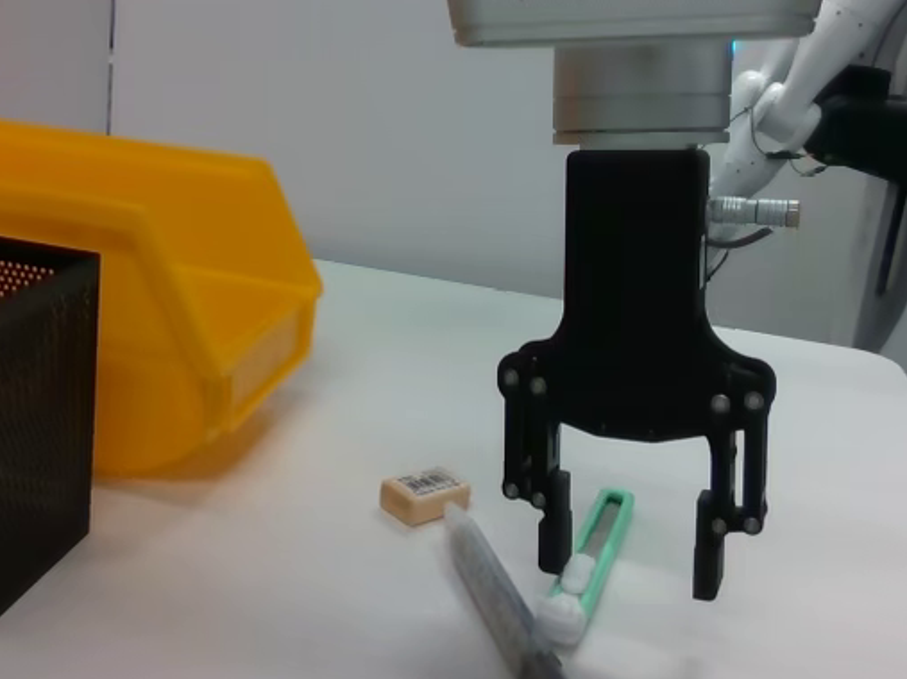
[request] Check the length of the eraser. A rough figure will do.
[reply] 4cm
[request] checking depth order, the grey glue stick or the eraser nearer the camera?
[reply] the grey glue stick
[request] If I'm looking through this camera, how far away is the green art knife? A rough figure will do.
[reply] 43cm
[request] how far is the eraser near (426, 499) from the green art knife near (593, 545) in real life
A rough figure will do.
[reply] 7cm
